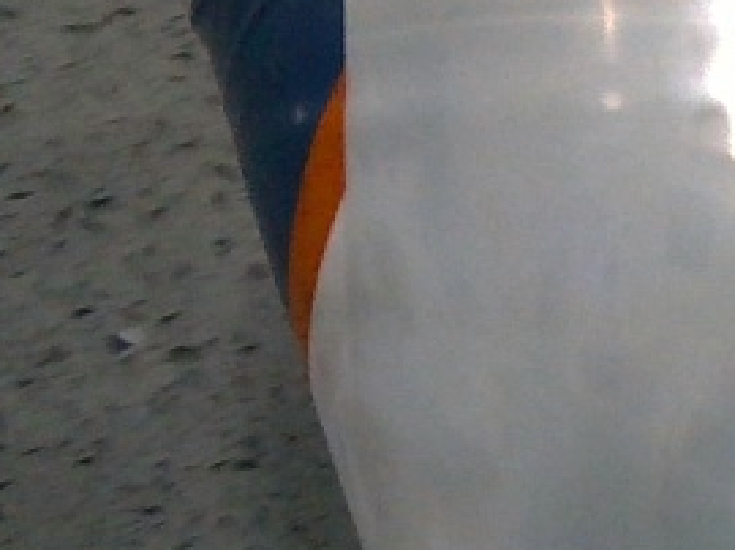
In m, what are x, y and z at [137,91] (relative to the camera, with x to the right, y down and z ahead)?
(-0.028, -0.023, 0.138)

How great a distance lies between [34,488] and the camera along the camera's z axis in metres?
0.127

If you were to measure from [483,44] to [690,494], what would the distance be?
0.089 feet

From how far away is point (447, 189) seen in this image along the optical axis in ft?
0.202

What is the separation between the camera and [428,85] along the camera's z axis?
6.2cm

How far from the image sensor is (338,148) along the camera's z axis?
0.067 m

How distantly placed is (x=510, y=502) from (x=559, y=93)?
23 mm

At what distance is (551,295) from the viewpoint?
58 millimetres

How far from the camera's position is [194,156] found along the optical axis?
0.142m

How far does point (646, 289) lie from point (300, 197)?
0.94 inches

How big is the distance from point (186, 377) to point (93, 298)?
15 mm

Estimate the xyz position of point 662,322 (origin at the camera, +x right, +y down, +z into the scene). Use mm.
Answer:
(16, 3, 56)

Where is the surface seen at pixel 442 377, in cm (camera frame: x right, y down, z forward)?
(0.4, 0.6, 6.2)

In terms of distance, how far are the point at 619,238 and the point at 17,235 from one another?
0.291 ft

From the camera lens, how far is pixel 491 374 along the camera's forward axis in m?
0.060

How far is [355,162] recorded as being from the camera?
0.066 m

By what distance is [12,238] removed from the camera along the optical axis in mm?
128
